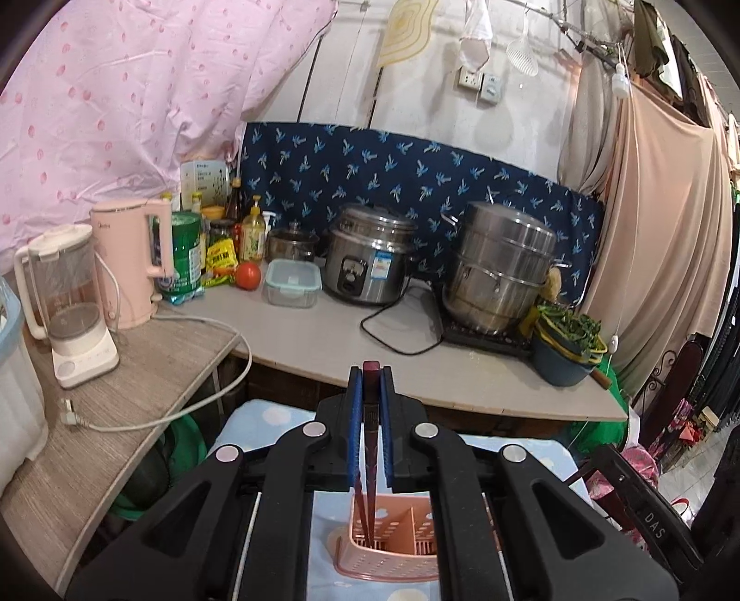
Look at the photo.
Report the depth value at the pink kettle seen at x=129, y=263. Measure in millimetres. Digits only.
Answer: 384
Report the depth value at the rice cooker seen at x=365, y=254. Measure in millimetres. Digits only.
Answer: 729
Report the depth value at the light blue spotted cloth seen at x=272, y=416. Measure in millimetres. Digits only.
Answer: 441
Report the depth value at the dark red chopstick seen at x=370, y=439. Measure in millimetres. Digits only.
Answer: 114
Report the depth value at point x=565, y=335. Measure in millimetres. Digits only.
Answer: 579
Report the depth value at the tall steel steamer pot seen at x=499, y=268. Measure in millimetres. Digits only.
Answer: 632
